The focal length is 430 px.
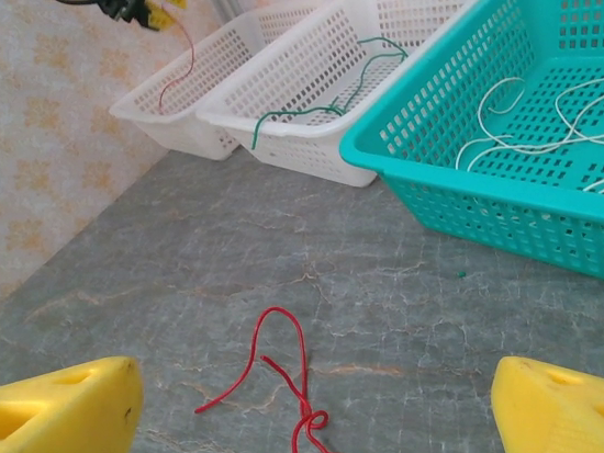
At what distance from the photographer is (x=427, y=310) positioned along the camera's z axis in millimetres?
320

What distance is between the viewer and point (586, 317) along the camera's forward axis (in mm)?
267

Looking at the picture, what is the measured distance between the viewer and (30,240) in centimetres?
66.9

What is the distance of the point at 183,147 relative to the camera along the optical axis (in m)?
0.67

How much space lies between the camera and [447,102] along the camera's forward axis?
39.3 cm

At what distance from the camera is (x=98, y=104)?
0.71m

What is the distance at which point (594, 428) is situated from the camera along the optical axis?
62 millimetres

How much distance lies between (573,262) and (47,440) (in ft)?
0.99

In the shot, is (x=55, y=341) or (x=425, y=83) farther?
(x=55, y=341)

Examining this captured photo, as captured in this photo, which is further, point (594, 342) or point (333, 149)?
point (333, 149)

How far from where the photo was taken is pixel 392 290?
346mm

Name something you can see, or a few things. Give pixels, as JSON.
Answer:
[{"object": "knotted red wire", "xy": [308, 422]}]

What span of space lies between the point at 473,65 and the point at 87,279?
520mm

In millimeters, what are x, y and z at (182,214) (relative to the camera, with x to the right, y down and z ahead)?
(-158, -16, 577)

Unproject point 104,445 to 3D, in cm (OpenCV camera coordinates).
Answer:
(-3.7, 4.1, 8.2)

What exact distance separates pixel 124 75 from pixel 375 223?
552 millimetres

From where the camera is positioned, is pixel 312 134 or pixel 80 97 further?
pixel 80 97

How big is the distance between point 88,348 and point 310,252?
25.6 cm
